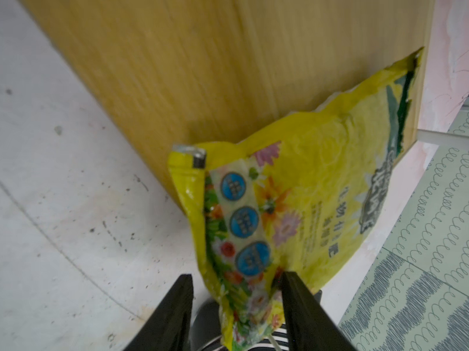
Horizontally speaking, is the yellow bag at (x=307, y=182) right of the tool tip? Return a boolean.
=> true
In this wrist-cam shot, should you move up or down to point straight at the yellow bag at (x=307, y=182)? Reply in plain English.
=> Up, in the image.
